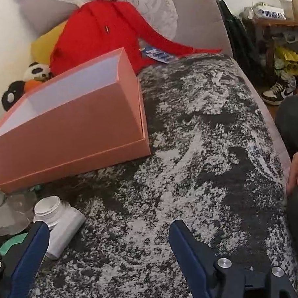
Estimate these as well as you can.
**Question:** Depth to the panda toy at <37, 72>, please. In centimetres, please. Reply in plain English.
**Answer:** It's about 69.1 centimeters away.

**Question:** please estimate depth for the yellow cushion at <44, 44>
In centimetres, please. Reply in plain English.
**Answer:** Its depth is about 78.5 centimeters.

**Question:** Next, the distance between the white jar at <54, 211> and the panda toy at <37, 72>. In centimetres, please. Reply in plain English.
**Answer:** They're about 68.8 centimeters apart.

